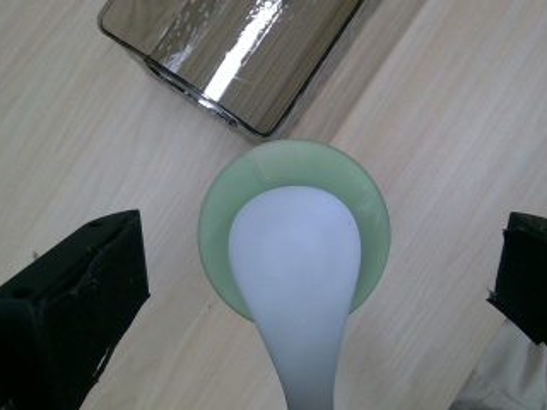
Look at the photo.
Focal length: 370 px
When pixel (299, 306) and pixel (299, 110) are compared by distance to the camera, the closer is pixel (299, 306).
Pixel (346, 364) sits 33 centimetres from the camera.
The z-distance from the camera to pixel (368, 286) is 15 centimetres.
